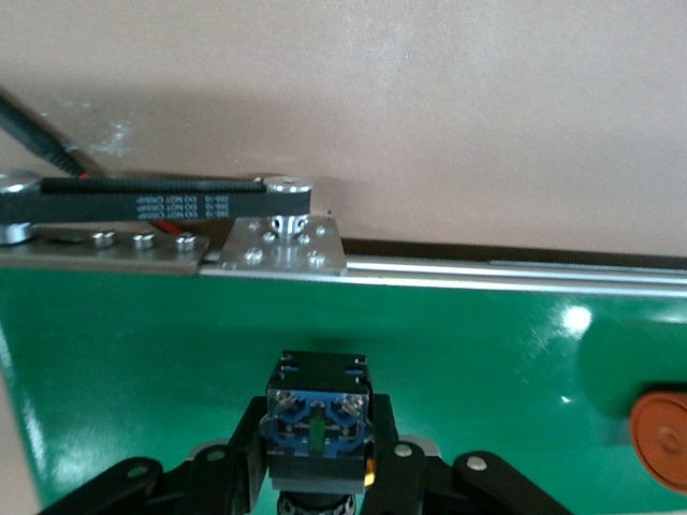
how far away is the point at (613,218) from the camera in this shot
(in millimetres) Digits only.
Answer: 249
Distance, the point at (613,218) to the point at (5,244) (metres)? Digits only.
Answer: 0.301
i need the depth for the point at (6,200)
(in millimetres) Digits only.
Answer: 138
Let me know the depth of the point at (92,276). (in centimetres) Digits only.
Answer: 15.0
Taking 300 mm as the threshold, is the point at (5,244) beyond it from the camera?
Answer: no
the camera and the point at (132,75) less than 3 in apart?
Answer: no
